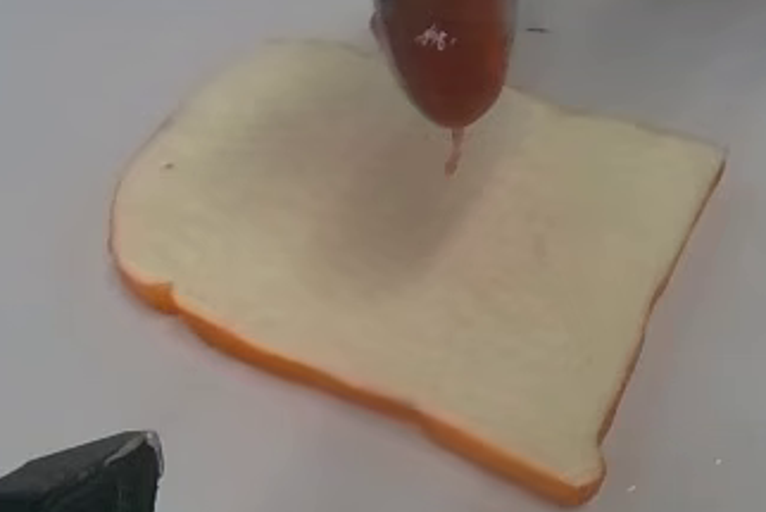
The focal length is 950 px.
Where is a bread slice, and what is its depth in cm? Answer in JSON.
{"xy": [431, 279], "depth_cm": 21.7}
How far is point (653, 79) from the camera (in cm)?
27.3
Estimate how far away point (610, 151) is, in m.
0.242
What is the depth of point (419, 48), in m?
0.160
